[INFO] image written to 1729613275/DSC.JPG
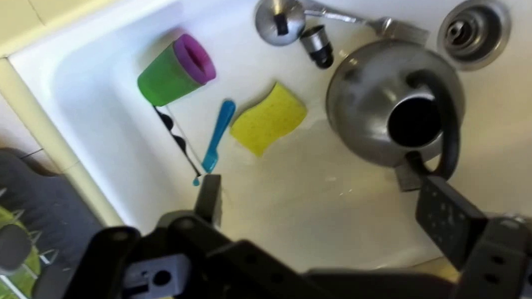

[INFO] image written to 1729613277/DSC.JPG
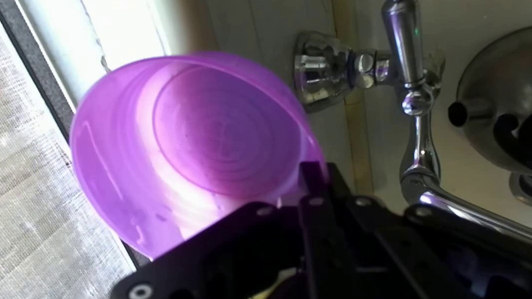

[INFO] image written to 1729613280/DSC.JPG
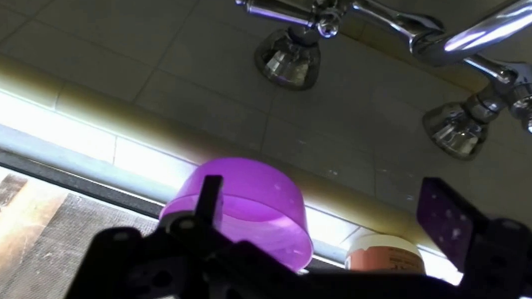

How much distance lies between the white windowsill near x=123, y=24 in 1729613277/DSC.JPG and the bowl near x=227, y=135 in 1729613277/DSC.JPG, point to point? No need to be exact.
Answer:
0.08m
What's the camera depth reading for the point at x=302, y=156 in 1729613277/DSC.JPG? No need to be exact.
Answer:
0.18m
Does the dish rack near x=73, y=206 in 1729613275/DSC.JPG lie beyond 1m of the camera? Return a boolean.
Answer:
False
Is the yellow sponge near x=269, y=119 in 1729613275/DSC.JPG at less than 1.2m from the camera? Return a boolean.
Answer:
True
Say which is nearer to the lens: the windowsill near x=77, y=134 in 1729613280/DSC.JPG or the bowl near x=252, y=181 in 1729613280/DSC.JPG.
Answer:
The bowl
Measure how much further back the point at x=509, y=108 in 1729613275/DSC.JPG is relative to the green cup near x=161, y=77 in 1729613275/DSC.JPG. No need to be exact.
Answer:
0.13m
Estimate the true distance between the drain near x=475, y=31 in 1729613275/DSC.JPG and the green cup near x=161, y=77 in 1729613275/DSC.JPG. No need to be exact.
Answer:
0.48m
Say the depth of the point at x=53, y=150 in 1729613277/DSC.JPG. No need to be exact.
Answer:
0.31m
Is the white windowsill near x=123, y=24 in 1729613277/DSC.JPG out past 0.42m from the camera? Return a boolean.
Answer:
False
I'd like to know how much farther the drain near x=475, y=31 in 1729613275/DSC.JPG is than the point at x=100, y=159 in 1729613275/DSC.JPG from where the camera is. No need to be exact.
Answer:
0.11m
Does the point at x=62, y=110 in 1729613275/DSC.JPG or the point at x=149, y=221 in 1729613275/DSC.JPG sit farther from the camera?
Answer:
The point at x=149, y=221 in 1729613275/DSC.JPG
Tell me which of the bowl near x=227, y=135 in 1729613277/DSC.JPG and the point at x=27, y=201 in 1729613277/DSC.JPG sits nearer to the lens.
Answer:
The bowl near x=227, y=135 in 1729613277/DSC.JPG
